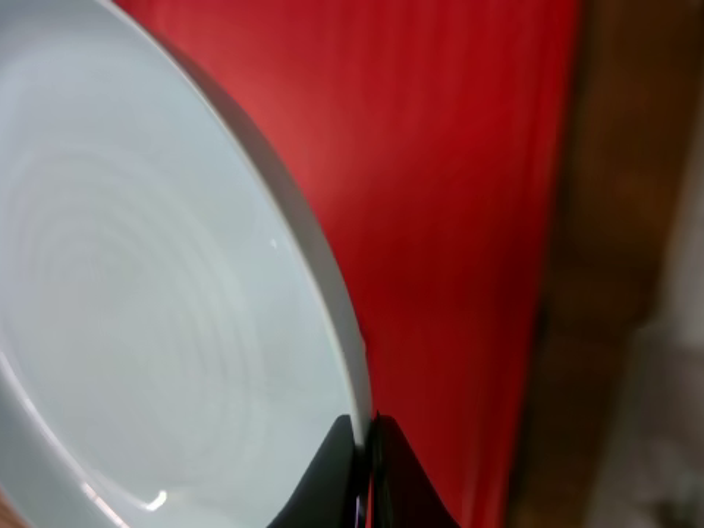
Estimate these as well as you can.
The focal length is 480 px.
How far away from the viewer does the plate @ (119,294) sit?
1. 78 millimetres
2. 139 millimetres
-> 2.
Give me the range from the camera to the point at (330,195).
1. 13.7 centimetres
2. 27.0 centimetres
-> 2.
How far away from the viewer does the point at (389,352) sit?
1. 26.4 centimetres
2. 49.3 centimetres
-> 1.
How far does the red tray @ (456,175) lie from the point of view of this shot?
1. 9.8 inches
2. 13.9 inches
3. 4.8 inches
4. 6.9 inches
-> 1.
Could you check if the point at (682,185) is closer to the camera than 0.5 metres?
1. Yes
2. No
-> 1.
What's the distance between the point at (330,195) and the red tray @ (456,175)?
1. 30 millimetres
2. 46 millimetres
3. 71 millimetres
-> 3.
